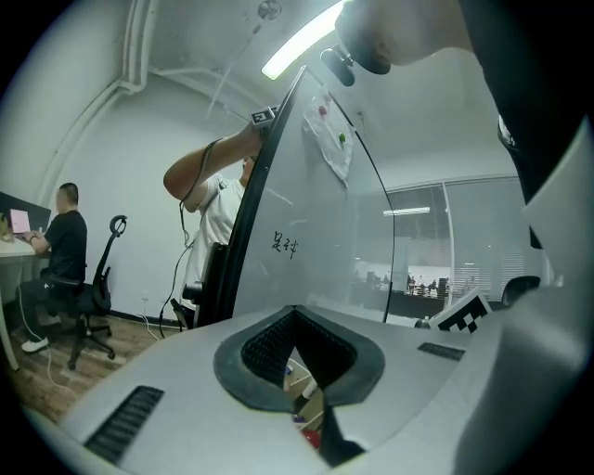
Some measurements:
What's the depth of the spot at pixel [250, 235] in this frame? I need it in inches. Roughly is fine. I'd estimate 7in.
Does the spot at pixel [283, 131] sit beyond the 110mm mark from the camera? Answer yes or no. yes
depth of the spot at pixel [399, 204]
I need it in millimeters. About 1648mm.
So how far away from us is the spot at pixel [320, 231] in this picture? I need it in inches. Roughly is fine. It's roughly 11in from the lens.
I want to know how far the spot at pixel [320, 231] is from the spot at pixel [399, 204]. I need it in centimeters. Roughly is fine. I'd say 201cm.
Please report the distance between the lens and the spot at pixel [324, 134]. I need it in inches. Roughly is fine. The camera is 11in from the spot at pixel [324, 134].
